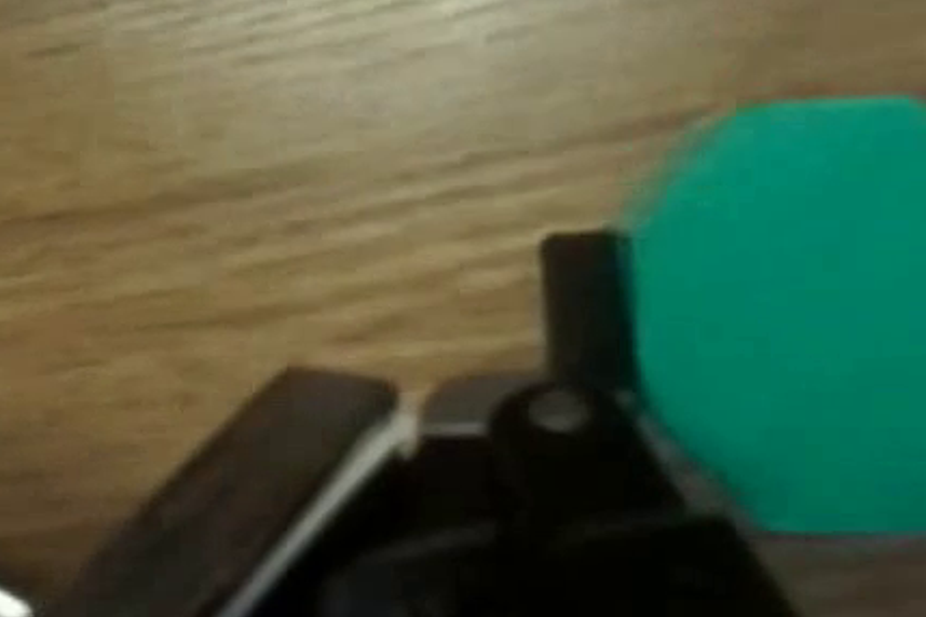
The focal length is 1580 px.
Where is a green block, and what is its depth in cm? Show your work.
Location: (845, 313)
Endpoints: (836, 101), (850, 534)
Size in pixels = sqrt((850 - 836)^2 + (534 - 101)^2) = 433 px
Actual size: about 3.8 cm
Distance = focal length * actual size / size in pixels = 1580 * 3.8 / 433 = 13.9 cm
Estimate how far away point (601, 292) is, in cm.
15.3
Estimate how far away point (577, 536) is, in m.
0.108
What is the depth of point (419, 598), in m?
0.116
